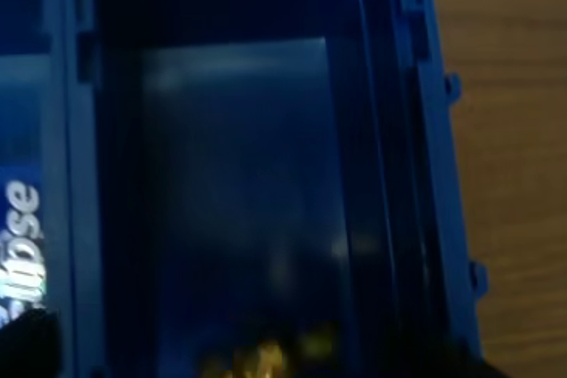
[request] In the wrist camera image, does the gripper need to move up or down to point straight at the blue tray at x=70, y=108? Reply in plain English.
[reply] Should be up.
[request] how far ahead along the gripper direction is the blue tray at x=70, y=108
I need it in m. Reply in plain English.
[reply] 0.047 m.
[request] Is the gripper pointing at the gold candy at x=263, y=362 tightly enough, meaning within 0.04 m? True or false?
[reply] False
